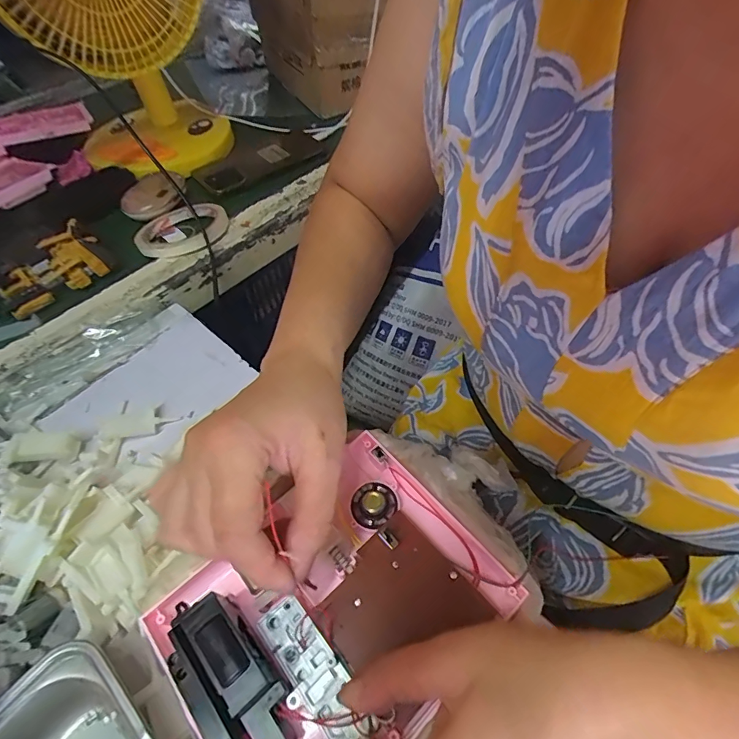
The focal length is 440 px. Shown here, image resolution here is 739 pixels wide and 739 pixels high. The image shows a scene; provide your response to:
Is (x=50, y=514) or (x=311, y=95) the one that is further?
(x=311, y=95)

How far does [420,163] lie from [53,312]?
36.5 cm

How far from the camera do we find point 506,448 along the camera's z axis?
35.8cm

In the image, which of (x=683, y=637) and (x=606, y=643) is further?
(x=683, y=637)

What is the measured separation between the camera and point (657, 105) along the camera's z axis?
6.42 inches

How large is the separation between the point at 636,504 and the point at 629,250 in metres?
0.165

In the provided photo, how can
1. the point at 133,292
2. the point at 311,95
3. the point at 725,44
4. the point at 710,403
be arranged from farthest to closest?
1. the point at 311,95
2. the point at 133,292
3. the point at 710,403
4. the point at 725,44

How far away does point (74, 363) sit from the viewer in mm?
381

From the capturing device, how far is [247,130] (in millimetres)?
632

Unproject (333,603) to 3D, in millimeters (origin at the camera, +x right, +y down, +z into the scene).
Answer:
(-19, 126, 236)

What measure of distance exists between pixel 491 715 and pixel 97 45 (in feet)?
2.080

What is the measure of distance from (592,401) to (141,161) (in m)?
0.586

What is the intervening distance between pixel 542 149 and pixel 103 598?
332 mm

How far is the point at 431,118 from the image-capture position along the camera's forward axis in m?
0.255

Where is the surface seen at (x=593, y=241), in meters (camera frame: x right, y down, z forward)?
(0.097, -0.055, 0.188)

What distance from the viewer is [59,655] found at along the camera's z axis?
8.82 inches

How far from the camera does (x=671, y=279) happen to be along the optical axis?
0.540 ft

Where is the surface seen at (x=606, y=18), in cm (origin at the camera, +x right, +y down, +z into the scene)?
(8.5, -12.6, 15.7)

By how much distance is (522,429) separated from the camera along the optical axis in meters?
0.307

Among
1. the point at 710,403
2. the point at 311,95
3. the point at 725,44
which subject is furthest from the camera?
the point at 311,95

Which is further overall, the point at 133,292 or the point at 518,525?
the point at 133,292

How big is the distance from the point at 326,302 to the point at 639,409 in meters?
0.190

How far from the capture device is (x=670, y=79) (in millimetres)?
157
